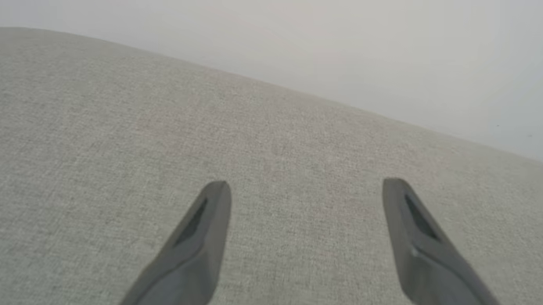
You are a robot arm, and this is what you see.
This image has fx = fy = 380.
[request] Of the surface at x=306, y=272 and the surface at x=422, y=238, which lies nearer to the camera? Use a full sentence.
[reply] Between the surface at x=422, y=238 and the surface at x=306, y=272, the nearer to the camera turns out to be the surface at x=422, y=238.
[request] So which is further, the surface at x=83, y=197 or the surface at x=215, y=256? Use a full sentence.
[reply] Of the surface at x=83, y=197 and the surface at x=215, y=256, the one farther from the camera is the surface at x=83, y=197.
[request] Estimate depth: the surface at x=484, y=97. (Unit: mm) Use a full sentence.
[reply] Looking through the camera, the surface at x=484, y=97 is about 613 millimeters away.
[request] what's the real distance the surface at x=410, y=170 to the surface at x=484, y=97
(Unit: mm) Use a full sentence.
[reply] The vector from the surface at x=410, y=170 to the surface at x=484, y=97 has a length of 398 millimeters.
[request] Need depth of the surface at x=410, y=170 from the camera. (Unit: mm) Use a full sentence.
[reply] The estimated depth of the surface at x=410, y=170 from the camera is 318 millimeters.
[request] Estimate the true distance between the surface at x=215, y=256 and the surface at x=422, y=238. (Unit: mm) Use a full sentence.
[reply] The distance from the surface at x=215, y=256 to the surface at x=422, y=238 is 46 millimeters.
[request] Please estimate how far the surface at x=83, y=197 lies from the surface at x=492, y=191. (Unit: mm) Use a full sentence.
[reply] In the real scene, the surface at x=83, y=197 and the surface at x=492, y=191 are separated by 318 millimeters, point to point.
